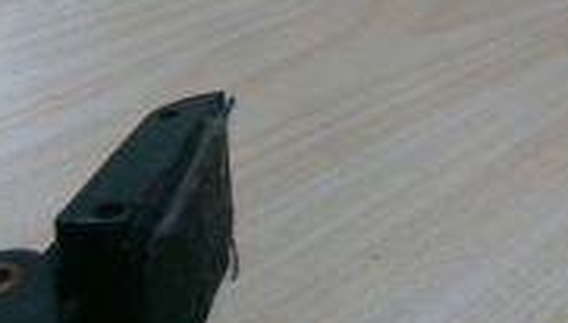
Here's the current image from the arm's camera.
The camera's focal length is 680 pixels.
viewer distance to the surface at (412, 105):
18.8 centimeters
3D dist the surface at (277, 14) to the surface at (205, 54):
3.0 centimeters
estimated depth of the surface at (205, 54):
20.2 centimeters
